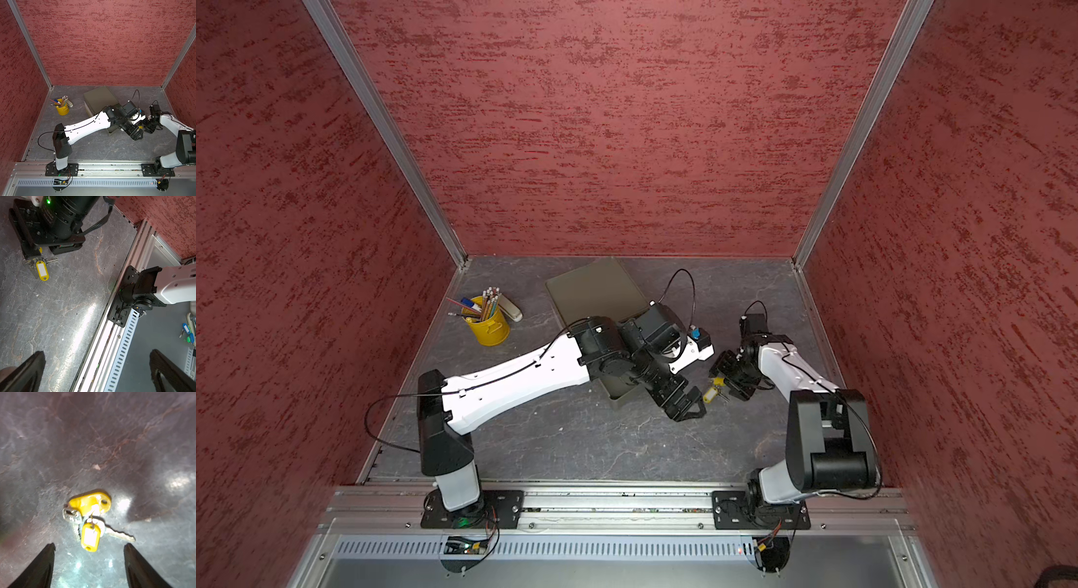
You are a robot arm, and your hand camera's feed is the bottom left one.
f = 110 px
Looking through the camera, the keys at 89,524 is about 124mm away.
